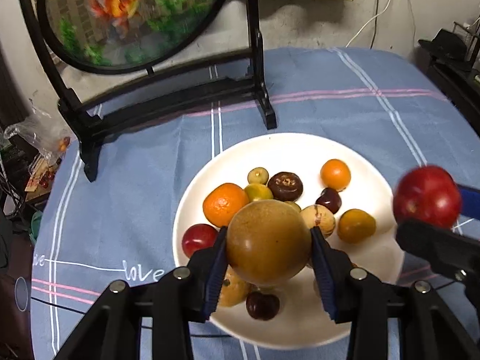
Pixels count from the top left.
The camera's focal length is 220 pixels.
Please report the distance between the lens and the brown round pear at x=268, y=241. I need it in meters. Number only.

0.098

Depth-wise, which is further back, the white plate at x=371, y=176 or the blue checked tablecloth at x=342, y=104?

blue checked tablecloth

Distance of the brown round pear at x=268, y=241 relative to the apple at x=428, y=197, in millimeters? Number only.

77

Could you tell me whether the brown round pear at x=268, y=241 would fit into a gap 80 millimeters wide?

Yes.

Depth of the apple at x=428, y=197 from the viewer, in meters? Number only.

0.082

